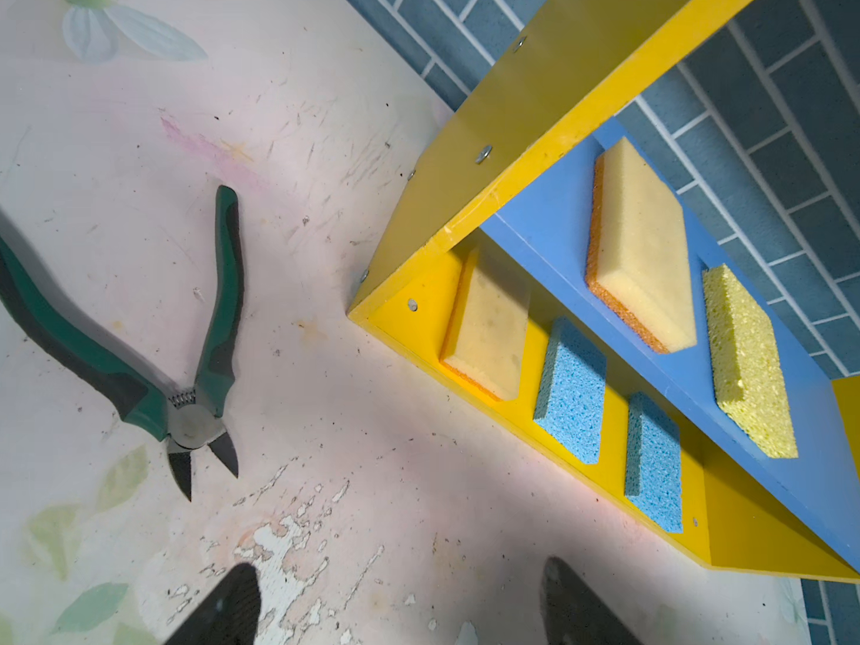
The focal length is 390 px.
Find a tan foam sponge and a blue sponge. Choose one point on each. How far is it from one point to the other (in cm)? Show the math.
Tan foam sponge: pixel (640, 280), depth ~ 20.5 cm
Blue sponge: pixel (573, 381), depth ~ 38.6 cm
Gap in the image plane ~ 7.8 cm
Depth gap = 38.6 - 20.5 = 18.1 cm
Distance = sqrt(gap in the image plane**2 + depth gap**2) = sqrt(7.8**2 + 18.1**2) = 19.7 cm
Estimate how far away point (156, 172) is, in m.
0.26
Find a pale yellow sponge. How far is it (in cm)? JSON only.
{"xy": [749, 386], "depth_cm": 26.2}
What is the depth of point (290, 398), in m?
0.26
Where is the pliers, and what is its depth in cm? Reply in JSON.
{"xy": [181, 420], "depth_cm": 21.0}
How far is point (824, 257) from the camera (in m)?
0.47
